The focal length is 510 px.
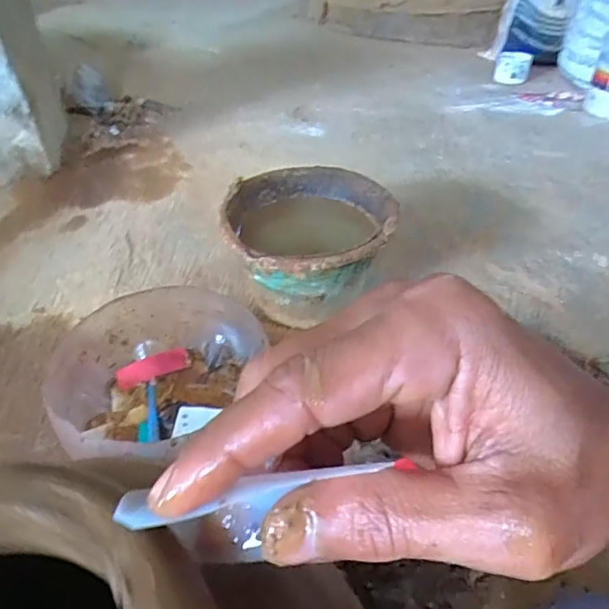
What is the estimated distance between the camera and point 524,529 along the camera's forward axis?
122 mm

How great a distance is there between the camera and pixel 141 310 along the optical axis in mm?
668

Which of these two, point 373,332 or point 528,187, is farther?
point 528,187

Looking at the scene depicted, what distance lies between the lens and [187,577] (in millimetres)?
132

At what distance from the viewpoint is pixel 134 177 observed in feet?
3.91

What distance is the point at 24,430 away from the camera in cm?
64.1

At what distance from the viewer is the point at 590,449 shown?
0.14 meters

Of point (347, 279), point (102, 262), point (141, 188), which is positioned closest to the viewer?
point (347, 279)

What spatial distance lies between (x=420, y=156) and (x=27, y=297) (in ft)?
2.92

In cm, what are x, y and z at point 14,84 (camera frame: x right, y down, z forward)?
(-57.0, -43.3, 101.2)

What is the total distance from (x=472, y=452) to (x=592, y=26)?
5.365ft

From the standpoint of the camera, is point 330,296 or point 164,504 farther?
point 330,296

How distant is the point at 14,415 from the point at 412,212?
0.77 metres

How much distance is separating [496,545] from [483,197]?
103.7 centimetres

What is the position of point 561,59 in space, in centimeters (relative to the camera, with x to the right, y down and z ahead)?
(73.4, -69.9, 146.9)

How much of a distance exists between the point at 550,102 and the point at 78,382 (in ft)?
4.61

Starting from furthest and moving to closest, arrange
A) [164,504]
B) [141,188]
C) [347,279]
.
[141,188]
[347,279]
[164,504]

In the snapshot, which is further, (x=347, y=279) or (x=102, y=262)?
(x=102, y=262)

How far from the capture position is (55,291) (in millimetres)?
844

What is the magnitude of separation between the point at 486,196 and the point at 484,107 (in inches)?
21.35

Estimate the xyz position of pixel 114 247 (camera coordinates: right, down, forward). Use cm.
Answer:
(-34.8, -10.5, 94.4)

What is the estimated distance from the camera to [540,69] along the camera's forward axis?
156.9 centimetres

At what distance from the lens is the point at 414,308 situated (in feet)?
0.44
